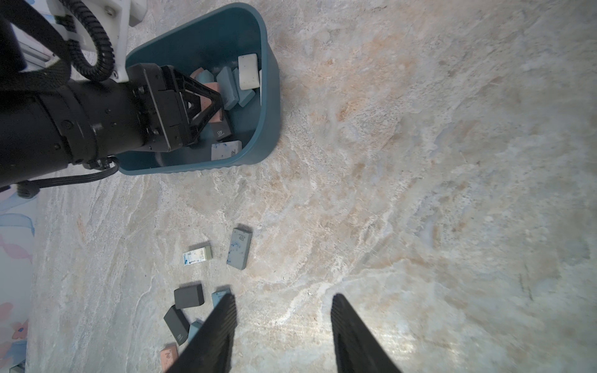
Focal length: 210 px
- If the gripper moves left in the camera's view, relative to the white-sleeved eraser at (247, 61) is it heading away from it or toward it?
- toward it
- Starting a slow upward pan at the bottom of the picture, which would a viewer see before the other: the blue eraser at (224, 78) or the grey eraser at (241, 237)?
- the grey eraser
